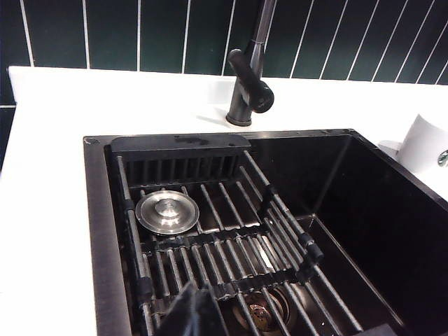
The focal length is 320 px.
[request] How far are you from the round steel strainer lid located at (x=167, y=212)? Measure from the fingertips.
1) 0.34 m
2) 0.22 m
[reply] 1
[request] In a straight line, how far is the black roll-up rack located at (x=217, y=245) from the fingertips?
1) 0.71 m
2) 0.33 m
[reply] 2
